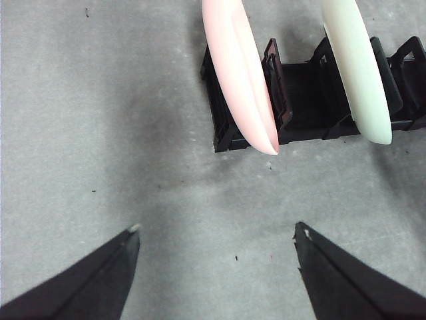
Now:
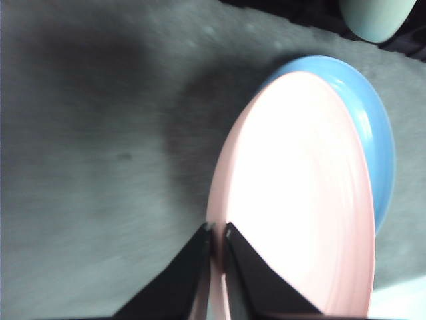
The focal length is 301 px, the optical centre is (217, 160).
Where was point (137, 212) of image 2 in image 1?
[249, 295]
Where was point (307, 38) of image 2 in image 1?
[340, 144]
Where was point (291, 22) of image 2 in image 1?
[324, 138]
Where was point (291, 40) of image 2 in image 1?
[328, 150]
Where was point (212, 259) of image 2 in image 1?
on the gripper
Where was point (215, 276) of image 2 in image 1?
moved
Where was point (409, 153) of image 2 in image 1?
out of view
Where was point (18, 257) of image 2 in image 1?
out of view
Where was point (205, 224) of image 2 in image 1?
on the gripper
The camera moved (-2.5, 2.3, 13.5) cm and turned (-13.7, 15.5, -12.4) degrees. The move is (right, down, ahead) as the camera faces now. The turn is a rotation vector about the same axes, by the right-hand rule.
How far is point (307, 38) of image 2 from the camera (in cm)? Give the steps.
Match in image 1: (340, 144)
Lens distortion: small
With the camera's turn undone = (340, 144) rotated by (13.7, -15.5, 12.4) degrees = (263, 91)
Shift in y = 91 - 38 = 53 px
Pixels from centre = 91 - 160 = -69 px
Depth = (focal length × move down - pixels from centre × move ahead) / shift = (301 × 2.3 - (-69) × 13.5) / 53 = (692.3 - (-931.5)) / 53 = 1623.8 / 53 = 30.6 cm
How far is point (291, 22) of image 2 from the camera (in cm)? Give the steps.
Match in image 1: (324, 138)
Lens distortion: small
With the camera's turn undone = (324, 138) rotated by (13.7, -15.5, 12.4) degrees = (251, 81)
Shift in y = 81 - 22 = 59 px
Pixels from centre = 81 - 160 = -79 px
Depth = (focal length × move down - pixels from centre × move ahead) / shift = (301 × 2.3 - (-79) × 13.5) / 59 = (692.3 - (-1066.5)) / 59 = 1758.8 / 59 = 29.8 cm
